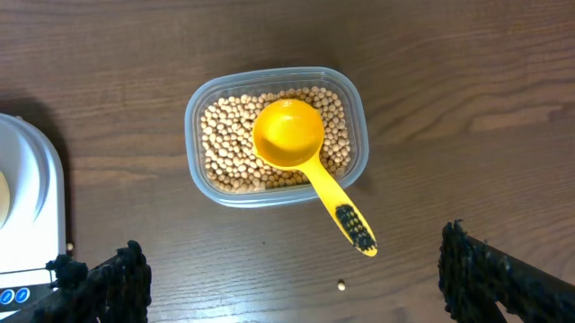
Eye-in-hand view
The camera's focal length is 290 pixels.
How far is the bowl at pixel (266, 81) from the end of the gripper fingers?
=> 0.205 metres.
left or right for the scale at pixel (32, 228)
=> Left.
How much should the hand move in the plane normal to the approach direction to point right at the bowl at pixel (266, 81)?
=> Left by 0.018 metres; up by 0.026 metres.
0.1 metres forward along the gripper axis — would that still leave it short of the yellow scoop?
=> Yep.
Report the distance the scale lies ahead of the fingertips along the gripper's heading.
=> 0.156 metres.
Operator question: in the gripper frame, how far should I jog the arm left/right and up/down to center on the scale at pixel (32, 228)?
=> Left by 0.248 metres; down by 0.107 metres.
